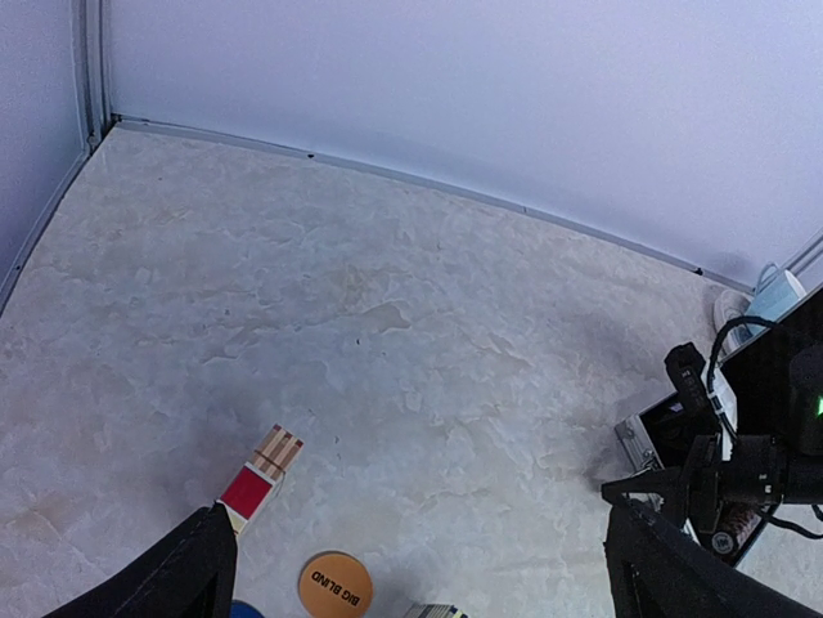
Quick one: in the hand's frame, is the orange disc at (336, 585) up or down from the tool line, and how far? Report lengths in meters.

down 0.186 m

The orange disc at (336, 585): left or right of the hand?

left

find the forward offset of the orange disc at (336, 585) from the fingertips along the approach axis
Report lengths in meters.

0.089 m

